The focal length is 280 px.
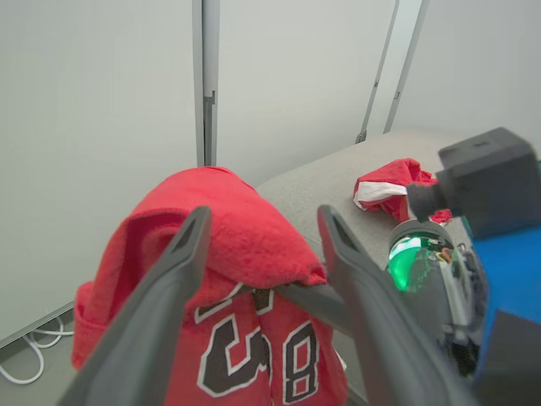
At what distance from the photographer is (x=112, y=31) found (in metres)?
0.47

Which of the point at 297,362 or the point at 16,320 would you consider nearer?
the point at 297,362

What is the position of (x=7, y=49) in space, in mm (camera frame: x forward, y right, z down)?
(376, -387, -225)

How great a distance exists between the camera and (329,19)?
913 millimetres

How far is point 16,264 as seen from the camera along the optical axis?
50.3 cm

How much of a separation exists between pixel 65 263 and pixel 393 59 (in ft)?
5.09

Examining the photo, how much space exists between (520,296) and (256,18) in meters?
0.81

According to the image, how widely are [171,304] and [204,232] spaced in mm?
25

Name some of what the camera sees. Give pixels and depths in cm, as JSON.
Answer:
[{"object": "jersey", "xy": [234, 225], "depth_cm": 11.8}]

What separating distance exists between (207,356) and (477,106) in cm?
147.3

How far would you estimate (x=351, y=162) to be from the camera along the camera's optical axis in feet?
2.38

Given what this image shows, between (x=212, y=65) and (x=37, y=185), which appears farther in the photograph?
(x=212, y=65)

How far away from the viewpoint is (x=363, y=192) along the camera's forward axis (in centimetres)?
48.5

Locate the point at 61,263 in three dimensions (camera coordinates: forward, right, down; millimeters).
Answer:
(569, -439, 126)

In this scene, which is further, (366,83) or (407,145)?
(366,83)

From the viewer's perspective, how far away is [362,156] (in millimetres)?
781

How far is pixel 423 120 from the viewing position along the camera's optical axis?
1.35 meters

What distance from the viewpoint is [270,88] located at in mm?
846
